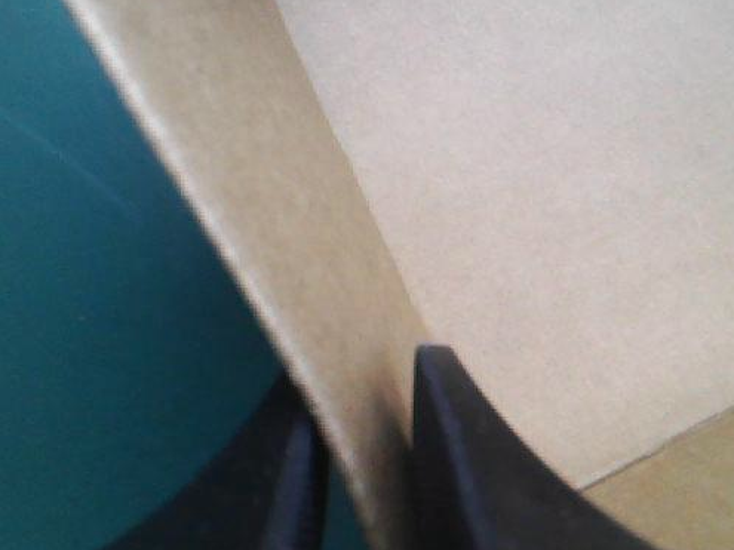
How far is the floor at x=37, y=276 from me, looking through this camera? Report lengths in cm.
That's 19 centimeters.

What's the 3D distance the floor at x=37, y=276 to the spot at x=490, y=486? Report lengths in cm.
Estimated: 15 centimeters.

How much distance lies between the spot at x=644, y=408 and the spot at x=531, y=380, point to point? Report lengths in cm.
Around 3 centimeters, point to point.

Judge whether the spot at x=644, y=408 lies more than 40 centimeters away from the camera.
No

what depth is the spot at x=444, y=444 at
Report lengths in cm.
It's 9 centimeters away.

